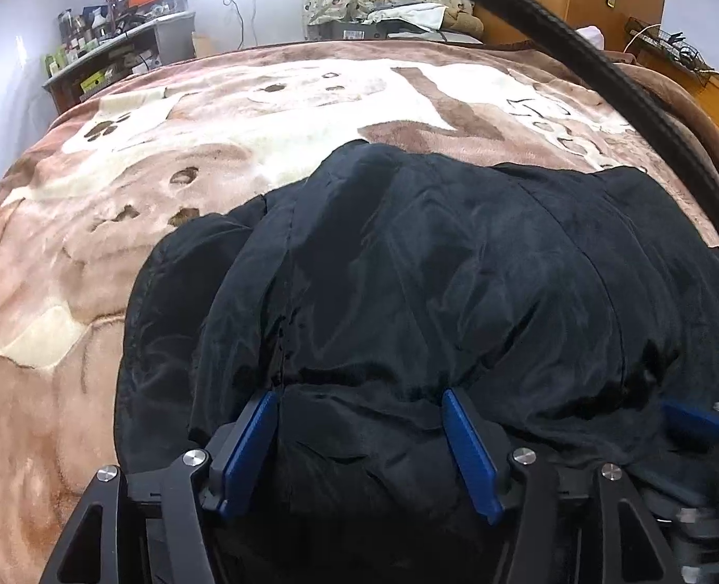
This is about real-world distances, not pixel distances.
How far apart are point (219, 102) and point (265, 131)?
18.9 cm

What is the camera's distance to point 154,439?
0.331 feet

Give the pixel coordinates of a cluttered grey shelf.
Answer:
[121, 50]

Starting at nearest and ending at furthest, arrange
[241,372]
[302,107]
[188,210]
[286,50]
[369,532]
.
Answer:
[369,532]
[241,372]
[188,210]
[302,107]
[286,50]

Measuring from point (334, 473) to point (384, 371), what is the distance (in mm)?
40

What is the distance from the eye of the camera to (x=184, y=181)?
0.900 feet

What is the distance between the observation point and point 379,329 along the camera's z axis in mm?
119

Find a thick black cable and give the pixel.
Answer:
(625, 97)

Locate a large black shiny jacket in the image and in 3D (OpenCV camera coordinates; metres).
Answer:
(443, 284), at (0.034, -0.003, 0.126)

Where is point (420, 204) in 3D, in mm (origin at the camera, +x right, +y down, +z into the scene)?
(28, -41, 144)

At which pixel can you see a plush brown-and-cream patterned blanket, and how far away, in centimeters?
(167, 216), 24.2 centimeters

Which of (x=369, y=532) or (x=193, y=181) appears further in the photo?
(x=193, y=181)

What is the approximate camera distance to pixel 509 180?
0.551ft

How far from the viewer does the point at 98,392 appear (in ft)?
0.505

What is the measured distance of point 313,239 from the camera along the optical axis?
0.440ft

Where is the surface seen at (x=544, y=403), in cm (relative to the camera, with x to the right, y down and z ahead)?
(7.1, 4.2, 10.3)

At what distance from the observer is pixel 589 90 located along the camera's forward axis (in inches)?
21.34

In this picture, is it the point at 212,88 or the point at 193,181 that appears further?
the point at 212,88

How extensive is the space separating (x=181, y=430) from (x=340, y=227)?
0.109 m

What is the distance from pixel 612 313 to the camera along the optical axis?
4.27 inches
